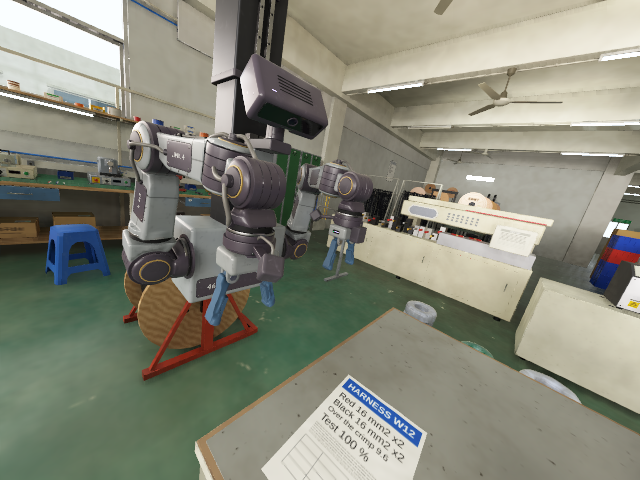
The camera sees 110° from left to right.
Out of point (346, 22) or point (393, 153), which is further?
point (393, 153)

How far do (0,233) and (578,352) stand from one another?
5.295 metres

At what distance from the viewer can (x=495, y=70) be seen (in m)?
3.351

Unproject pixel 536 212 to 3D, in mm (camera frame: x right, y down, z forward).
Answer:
(8467, -1075, 8773)

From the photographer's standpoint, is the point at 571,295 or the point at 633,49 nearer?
the point at 571,295

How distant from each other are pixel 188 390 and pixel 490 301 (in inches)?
125.63

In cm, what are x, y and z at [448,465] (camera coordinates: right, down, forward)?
(25.8, 45.2, 45.0)

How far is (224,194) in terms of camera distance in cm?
25.7

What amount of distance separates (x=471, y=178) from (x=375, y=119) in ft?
21.035

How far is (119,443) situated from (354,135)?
6.763 m

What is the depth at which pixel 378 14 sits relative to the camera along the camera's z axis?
11.185ft

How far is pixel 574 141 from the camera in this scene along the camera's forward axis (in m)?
6.234

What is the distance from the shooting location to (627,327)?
1.650 meters

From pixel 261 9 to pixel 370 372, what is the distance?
96.3 cm

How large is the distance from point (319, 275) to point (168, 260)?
2700 millimetres

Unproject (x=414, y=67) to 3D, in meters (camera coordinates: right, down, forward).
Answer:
(1.697, -3.098, 4.029)

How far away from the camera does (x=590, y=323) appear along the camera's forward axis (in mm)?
1768

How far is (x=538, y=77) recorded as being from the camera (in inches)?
165.73

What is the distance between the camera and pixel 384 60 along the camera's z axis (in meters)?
4.385

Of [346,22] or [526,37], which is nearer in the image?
[526,37]

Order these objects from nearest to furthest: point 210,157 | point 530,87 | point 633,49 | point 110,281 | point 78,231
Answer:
point 210,157 → point 78,231 → point 110,281 → point 633,49 → point 530,87

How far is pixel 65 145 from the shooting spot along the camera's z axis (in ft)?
8.507

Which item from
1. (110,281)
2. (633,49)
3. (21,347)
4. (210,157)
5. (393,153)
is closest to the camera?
(210,157)
